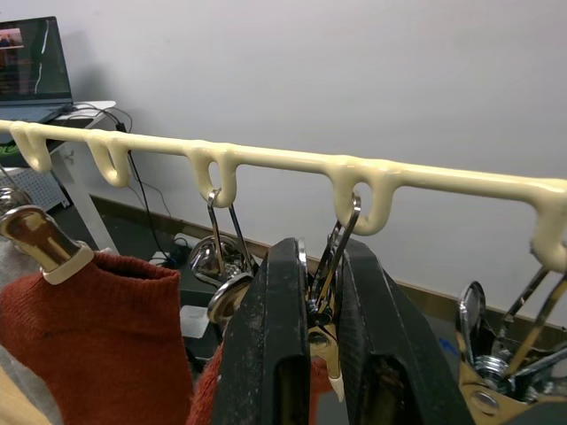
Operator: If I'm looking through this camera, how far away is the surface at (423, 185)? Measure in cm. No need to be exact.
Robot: 8 centimeters
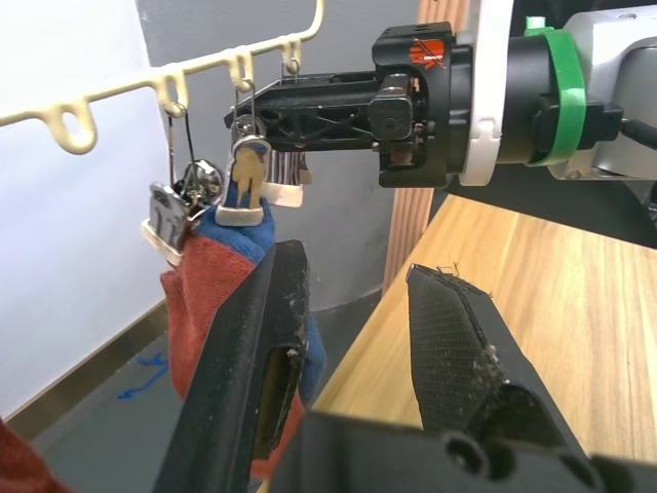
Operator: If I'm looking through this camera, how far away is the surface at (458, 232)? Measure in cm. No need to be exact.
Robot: 46 centimeters
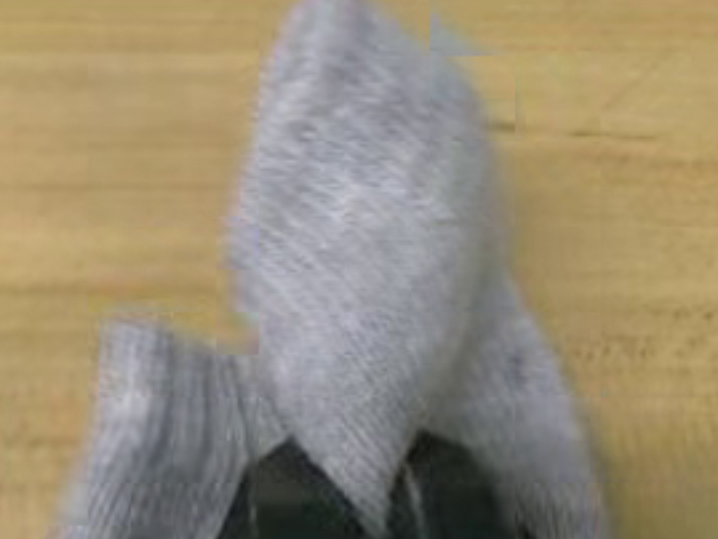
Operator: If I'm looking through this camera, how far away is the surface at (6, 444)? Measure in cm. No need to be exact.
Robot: 11 centimeters
